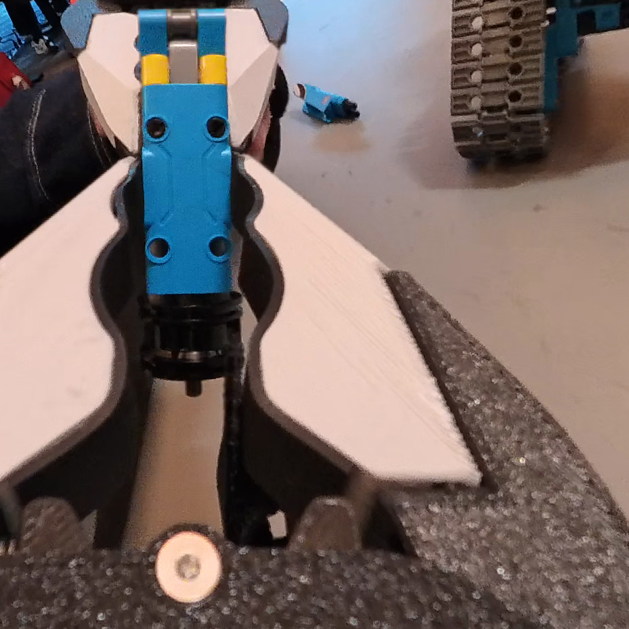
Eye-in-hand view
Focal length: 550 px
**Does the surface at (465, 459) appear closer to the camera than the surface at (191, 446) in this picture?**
yes

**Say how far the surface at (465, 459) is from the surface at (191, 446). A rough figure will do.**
~19 centimeters

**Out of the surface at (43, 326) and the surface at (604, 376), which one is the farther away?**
the surface at (604, 376)

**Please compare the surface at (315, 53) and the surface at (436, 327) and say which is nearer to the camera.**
the surface at (436, 327)

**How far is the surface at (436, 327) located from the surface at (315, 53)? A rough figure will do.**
~41 centimeters

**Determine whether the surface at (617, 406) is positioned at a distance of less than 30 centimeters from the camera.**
yes

